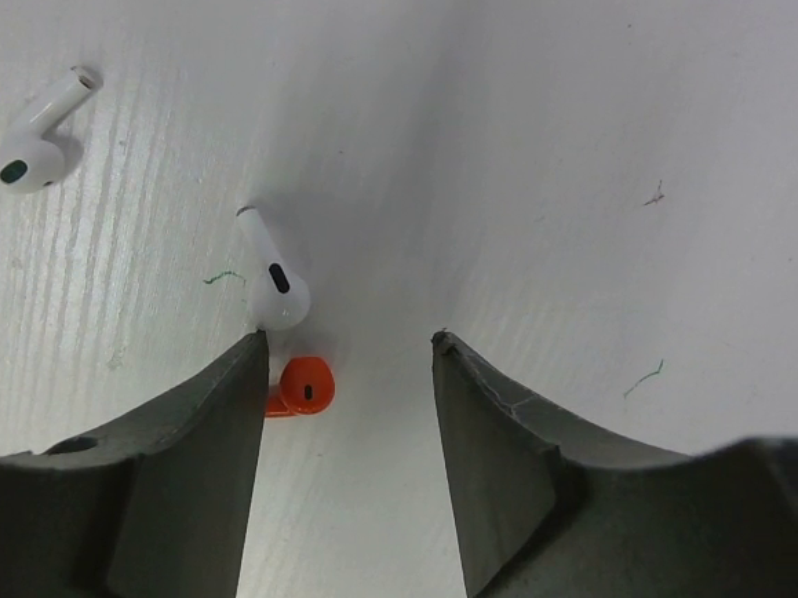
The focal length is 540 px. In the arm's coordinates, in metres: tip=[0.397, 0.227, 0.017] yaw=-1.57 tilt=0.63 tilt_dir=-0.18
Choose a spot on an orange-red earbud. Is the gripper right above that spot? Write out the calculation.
Orange-red earbud: at (306, 379)
Where the gripper would land: (347, 334)
Offset right in the image ≈ -0.012 m
Offset up in the image ≈ -0.012 m
Image right, in the arm's axes = (cos(yaw), sin(yaw)) = (cos(-1.57), sin(-1.57)) = (0.001, -1.000)
Image up, in the arm's axes = (-sin(yaw), cos(yaw)) = (1.000, 0.001)
Move = offset right × image right + offset up × image up = -0.012 × (0.001, -1.000) + (-0.012) × (1.000, 0.001) = (-0.012, 0.012) m
Target = tip + move = (0.397, 0.227) + (-0.012, 0.012) = (0.385, 0.239) m
Length of the move = √((-0.012)² + 0.012²) = 0.017 m
Lined up (within 0.02 m)? 0.017 < 0.02, so yes
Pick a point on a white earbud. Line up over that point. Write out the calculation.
White earbud: at (28, 163)
Where the gripper would land: (347, 334)
Offset right in the image ≈ -0.072 m
Offset up in the image ≈ 0.050 m
Image right, in the arm's axes = (cos(yaw), sin(yaw)) = (cos(-1.57), sin(-1.57)) = (0.001, -1.000)
Image up, in the arm's axes = (-sin(yaw), cos(yaw)) = (1.000, 0.001)
Move = offset right × image right + offset up × image up = -0.072 × (0.001, -1.000) + 0.050 × (1.000, 0.001) = (0.050, 0.072) m
Target = tip + move = (0.397, 0.227) + (0.050, 0.072) = (0.447, 0.299) m
Length of the move = √(0.050² + 0.072²) = 0.088 m
Lined up to begin with (within 0.02 m)? 0.088 ≥ 0.02, so no
